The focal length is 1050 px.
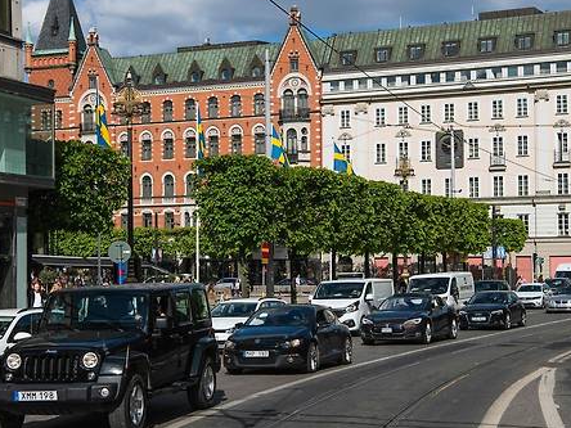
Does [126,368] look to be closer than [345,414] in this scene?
Yes

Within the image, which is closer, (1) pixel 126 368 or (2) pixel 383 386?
(1) pixel 126 368

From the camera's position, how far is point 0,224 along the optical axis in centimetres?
3119

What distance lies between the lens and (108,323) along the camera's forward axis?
13.2 meters

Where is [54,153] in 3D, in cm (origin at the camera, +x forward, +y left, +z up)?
(3387, 747, 196)

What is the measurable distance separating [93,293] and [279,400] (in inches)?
161

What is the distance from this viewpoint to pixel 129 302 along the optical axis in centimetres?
1339

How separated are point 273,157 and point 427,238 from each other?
53.9 ft

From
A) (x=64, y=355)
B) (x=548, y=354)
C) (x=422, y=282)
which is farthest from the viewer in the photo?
(x=422, y=282)

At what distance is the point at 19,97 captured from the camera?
31.7 metres

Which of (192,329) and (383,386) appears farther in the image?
(383,386)

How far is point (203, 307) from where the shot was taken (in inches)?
618

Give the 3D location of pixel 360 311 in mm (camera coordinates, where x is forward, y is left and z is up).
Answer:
(35325, -2536, -3295)

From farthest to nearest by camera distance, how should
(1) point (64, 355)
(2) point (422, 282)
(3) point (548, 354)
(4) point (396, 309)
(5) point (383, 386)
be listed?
1. (2) point (422, 282)
2. (4) point (396, 309)
3. (3) point (548, 354)
4. (5) point (383, 386)
5. (1) point (64, 355)

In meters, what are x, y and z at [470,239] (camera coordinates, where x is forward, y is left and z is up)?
(72.29, -12.68, -1.77)

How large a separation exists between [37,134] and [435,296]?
44.4 feet

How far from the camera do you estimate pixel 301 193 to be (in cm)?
5031

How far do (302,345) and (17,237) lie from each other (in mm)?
13923

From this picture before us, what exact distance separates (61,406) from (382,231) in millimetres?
46502

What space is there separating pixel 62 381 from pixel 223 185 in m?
37.2

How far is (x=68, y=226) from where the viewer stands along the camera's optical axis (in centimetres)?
3487

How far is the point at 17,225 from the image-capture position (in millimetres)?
31716

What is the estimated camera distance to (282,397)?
1668cm
